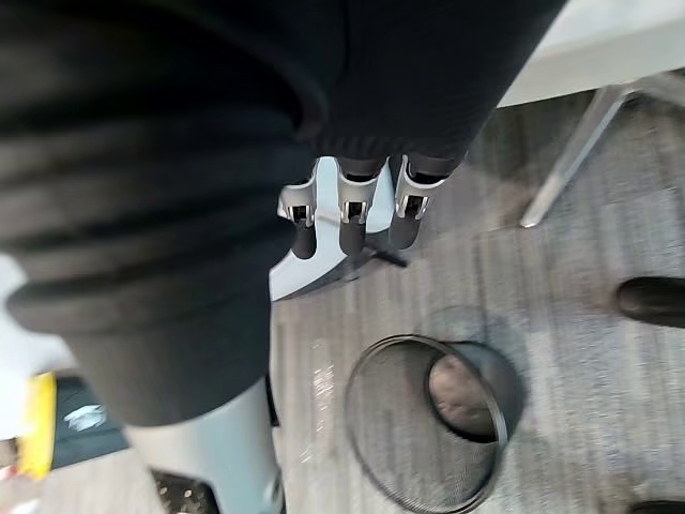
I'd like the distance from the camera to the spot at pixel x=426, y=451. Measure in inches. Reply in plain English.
The spot at pixel x=426, y=451 appears at a camera distance of 23.9 inches.
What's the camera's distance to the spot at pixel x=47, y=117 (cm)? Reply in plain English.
From the viewpoint of this photo, the spot at pixel x=47, y=117 is 3.4 centimeters away.
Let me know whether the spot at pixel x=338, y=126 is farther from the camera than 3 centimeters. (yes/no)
Yes.
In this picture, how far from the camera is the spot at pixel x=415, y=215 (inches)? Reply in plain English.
From the lens, the spot at pixel x=415, y=215 is about 6.0 inches away.
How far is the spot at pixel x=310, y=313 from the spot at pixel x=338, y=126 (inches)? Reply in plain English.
The distance from the spot at pixel x=310, y=313 to the spot at pixel x=338, y=126 is 32.4 inches.
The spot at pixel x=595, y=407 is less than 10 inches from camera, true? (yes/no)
No.
